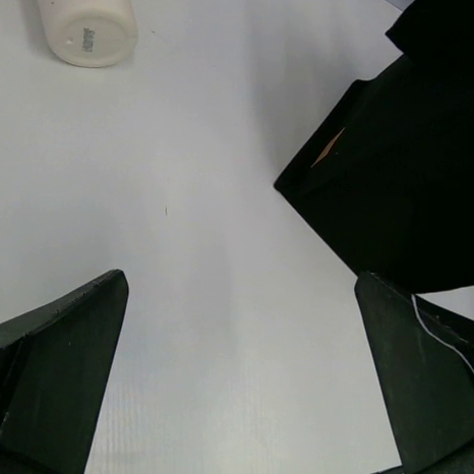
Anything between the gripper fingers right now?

No, nothing gripped

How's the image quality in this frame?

It's a bit soft and grainy, with the dark areas losing most of their detail.

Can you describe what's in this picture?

Two dark gripper fingers are open over a white surface, with a cream-white cylindrical object at the top left and a large black item on the right.

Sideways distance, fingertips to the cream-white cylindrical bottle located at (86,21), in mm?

118 mm left.

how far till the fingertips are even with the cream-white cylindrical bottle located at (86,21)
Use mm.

221 mm.

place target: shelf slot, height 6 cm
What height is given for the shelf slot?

6 cm

